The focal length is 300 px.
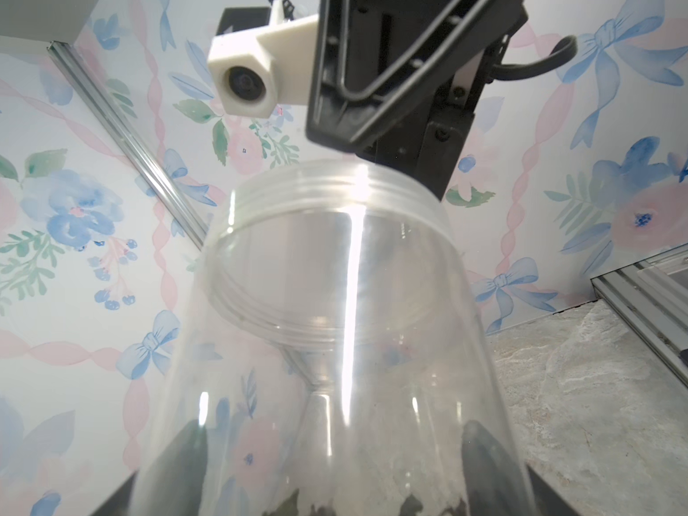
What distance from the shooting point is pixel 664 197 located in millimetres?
508

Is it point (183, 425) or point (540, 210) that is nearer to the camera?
point (183, 425)

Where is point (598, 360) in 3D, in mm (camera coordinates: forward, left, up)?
(467, -401, -152)

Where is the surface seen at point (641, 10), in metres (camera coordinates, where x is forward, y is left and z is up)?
(0.419, -0.415, 0.323)

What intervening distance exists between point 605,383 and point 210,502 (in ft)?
1.792

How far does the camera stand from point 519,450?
0.428 m

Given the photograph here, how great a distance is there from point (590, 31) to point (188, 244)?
32.86 inches

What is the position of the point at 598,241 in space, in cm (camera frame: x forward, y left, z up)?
(55.8, -47.7, 3.0)

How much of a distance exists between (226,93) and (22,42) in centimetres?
74.1

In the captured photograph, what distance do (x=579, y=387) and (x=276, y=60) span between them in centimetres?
56.7

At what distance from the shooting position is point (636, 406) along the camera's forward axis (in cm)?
39.4

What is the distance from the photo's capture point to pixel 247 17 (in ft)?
0.523

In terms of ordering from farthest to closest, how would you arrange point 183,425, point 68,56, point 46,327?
1. point 68,56
2. point 46,327
3. point 183,425

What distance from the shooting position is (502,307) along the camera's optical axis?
661mm

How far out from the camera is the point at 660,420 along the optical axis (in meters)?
0.370

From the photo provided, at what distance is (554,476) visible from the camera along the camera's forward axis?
382 millimetres

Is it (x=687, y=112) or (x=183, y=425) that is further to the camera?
(x=687, y=112)

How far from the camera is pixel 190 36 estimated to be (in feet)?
1.827

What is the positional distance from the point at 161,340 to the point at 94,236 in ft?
0.721

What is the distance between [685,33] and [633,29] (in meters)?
0.067

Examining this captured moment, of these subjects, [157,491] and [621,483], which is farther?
[621,483]

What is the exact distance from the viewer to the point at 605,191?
1.709 ft

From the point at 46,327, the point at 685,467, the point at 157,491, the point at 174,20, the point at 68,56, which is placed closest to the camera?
the point at 157,491
